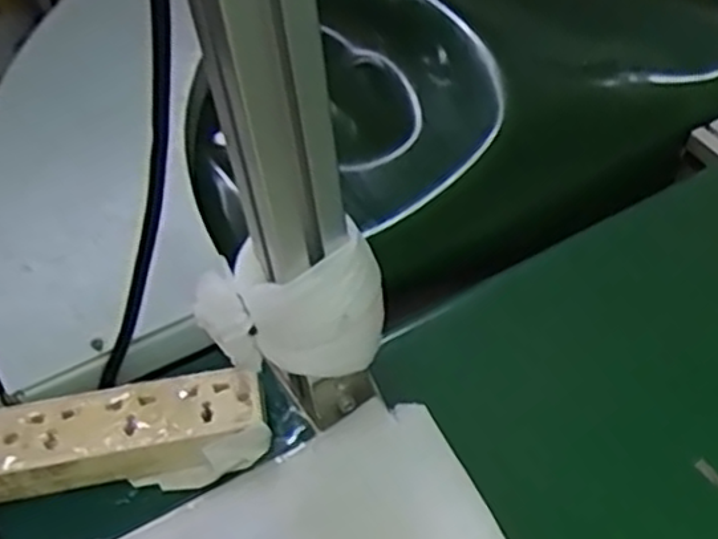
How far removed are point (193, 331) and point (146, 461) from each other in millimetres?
105

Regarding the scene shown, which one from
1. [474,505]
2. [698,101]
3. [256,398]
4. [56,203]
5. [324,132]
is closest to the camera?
[324,132]

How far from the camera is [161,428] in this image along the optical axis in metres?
0.523

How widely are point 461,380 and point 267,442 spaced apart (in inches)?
6.55

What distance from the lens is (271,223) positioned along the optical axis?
0.432 m

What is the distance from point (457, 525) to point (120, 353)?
0.816 ft

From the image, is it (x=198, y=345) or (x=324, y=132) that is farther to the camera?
(x=198, y=345)

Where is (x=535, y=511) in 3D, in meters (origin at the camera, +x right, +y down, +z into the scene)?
(0.129, 0.178, 0.567)

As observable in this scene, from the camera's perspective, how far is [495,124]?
699 millimetres

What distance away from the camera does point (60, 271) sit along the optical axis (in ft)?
2.079

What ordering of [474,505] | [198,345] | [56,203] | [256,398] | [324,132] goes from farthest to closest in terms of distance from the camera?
[56,203], [198,345], [256,398], [474,505], [324,132]

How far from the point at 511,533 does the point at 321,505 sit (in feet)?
0.530

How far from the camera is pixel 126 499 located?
0.530 meters

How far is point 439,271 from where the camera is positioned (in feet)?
2.274

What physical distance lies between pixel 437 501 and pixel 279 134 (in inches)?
9.14

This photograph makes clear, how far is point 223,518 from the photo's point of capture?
0.494 meters

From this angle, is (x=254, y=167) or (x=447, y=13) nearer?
(x=254, y=167)

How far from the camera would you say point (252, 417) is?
20.42 inches

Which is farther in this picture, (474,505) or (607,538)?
(607,538)

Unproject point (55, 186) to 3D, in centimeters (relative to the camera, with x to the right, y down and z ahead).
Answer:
(-22.4, -5.8, 68.0)

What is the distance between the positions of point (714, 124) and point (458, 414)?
38.9 cm

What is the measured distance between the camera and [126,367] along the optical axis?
1.913ft

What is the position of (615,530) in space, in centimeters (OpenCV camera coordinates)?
(18.1, 18.5, 53.6)
